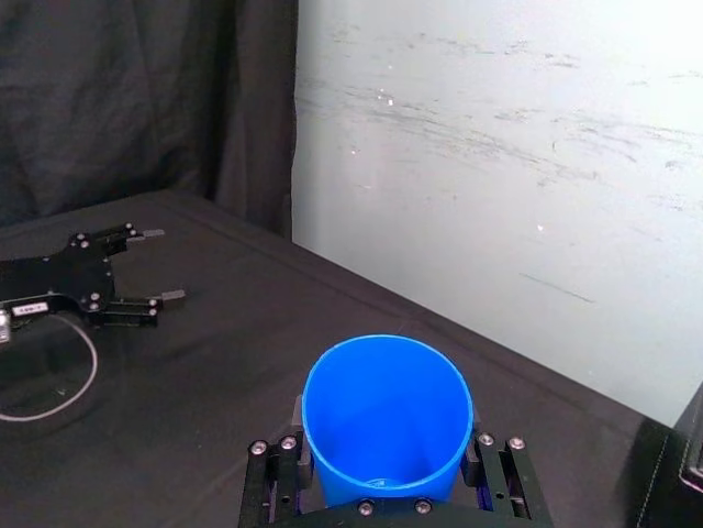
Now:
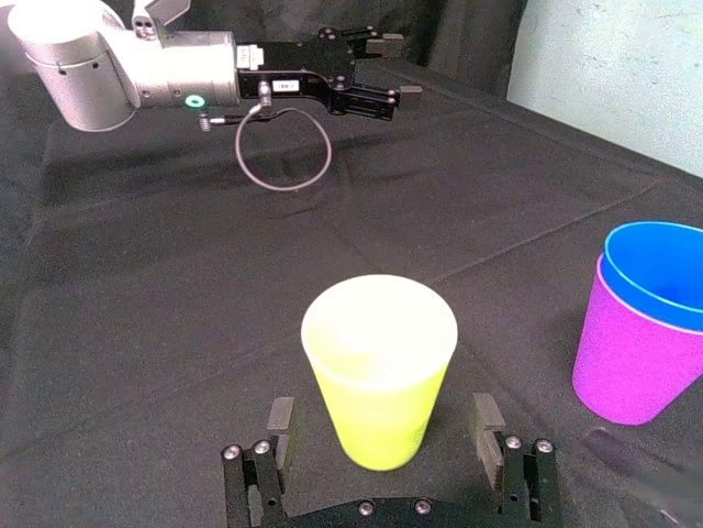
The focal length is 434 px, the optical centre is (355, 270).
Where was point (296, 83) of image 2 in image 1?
[42, 304]
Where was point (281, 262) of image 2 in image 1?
[40, 505]
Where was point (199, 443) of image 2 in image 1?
out of view
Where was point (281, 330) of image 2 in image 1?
out of view
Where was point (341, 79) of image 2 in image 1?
[95, 298]
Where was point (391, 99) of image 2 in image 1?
[152, 310]
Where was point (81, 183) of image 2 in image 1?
out of view
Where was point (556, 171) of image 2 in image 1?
[328, 322]
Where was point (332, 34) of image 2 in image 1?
[85, 241]
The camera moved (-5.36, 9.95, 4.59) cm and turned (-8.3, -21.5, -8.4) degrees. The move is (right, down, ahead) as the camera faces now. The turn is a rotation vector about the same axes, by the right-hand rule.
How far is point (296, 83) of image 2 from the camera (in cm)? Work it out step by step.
Same point in image 1: (42, 304)
Lens distortion: small
Corrected for the turn = (42, 304) rotated by (8.3, 21.5, 8.4) degrees = (246, 212)
Parallax in y = 212 - 83 = 129 px
Pixels from centre = 212 - 270 = -58 px
Depth = (focal length * move down - pixels from centre * move ahead) / parallax = (434 * 9.95 - (-58) * 4.59) / 129 = (4318.3 - (-266.22)) / 129 = 4584.52 / 129 = 35.5 cm
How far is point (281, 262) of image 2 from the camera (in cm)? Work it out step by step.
Same point in image 1: (40, 505)
Lens distortion: small
Corrected for the turn = (40, 505) rotated by (8.3, 21.5, 8.4) degrees = (233, 371)
Parallax in y = 371 - 262 = 109 px
Pixels from centre = 371 - 270 = 101 px
Depth = (focal length * move down - pixels from centre * move ahead) / parallax = (434 * 9.95 - 101 * 4.59) / 109 = (4318.3 - 463.59) / 109 = 3854.71 / 109 = 35.4 cm
